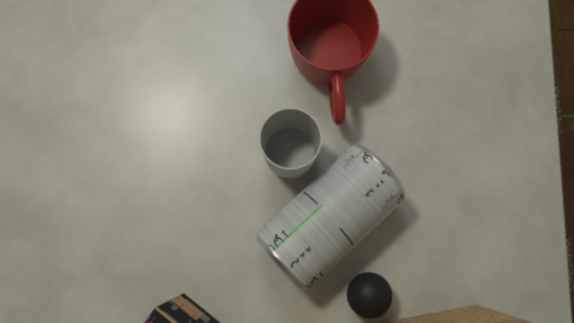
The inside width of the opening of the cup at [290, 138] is 4.9 centimeters.
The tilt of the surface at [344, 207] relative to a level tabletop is 3 degrees.
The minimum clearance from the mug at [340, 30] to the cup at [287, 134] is 2.0 centimeters.
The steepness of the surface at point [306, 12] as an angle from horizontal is 84 degrees.
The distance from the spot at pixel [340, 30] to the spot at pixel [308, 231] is 20.9 centimeters.
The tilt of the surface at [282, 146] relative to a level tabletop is 0 degrees.
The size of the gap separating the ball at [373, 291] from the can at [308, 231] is 2.2 centimeters.
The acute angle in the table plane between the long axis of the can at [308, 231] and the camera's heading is 46 degrees.
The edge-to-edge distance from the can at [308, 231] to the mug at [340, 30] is 2.0 centimeters.
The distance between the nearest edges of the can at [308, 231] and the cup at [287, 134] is 1.1 centimeters.
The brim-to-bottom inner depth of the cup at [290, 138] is 6.5 centimeters.
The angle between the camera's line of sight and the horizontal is 81 degrees.
